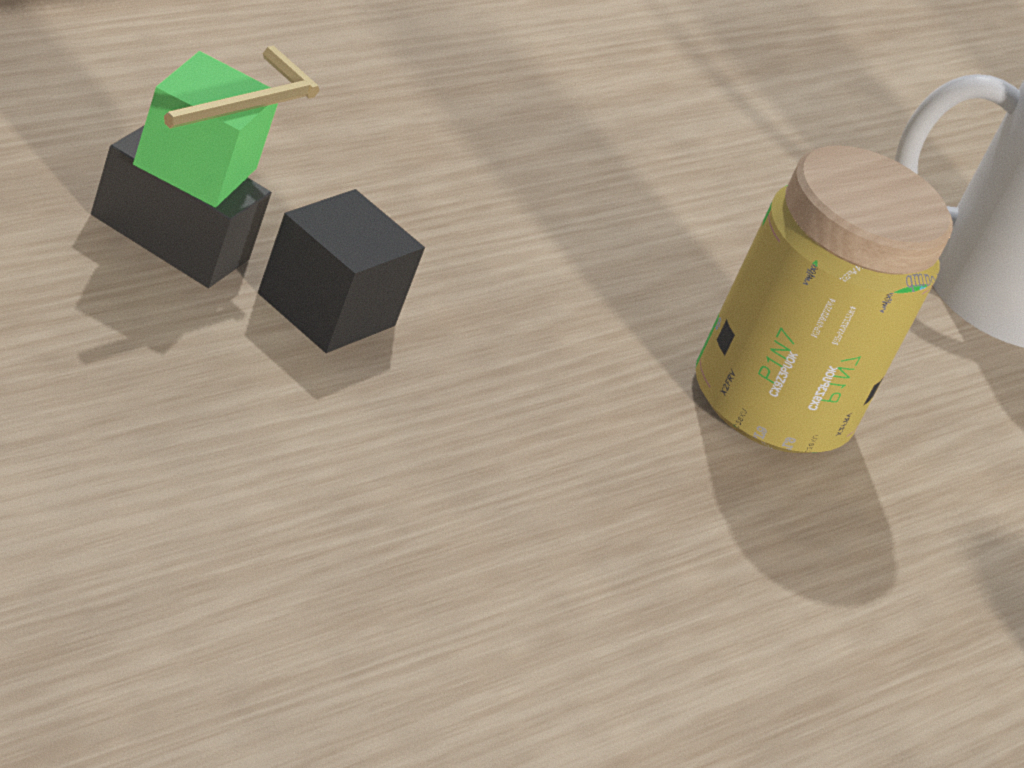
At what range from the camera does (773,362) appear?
985mm

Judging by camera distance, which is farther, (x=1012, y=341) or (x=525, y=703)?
(x=1012, y=341)

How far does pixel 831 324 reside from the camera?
0.969 metres

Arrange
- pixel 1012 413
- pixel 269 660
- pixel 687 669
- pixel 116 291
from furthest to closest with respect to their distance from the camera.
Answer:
pixel 1012 413 → pixel 116 291 → pixel 687 669 → pixel 269 660

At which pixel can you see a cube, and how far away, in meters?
[340,270], 0.949 meters

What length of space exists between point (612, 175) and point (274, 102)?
216 millimetres

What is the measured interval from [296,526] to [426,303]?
0.152 m

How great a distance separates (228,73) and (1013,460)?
35.0cm

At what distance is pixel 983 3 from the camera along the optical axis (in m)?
1.381

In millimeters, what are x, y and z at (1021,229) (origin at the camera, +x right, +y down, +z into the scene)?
(212, -64, 1100)

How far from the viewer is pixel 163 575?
2.785 ft

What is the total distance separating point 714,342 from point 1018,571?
0.473 feet

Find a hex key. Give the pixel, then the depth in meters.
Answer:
[252, 98], 0.945 meters

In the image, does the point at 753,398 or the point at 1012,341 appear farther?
the point at 1012,341

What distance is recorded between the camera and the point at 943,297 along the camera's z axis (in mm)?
1137

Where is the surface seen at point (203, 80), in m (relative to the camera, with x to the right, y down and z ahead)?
(-0.111, -0.110, 0.954)

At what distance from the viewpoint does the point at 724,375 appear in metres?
1.002

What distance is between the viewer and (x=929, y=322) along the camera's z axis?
3.673ft

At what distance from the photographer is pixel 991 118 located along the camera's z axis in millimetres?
1283
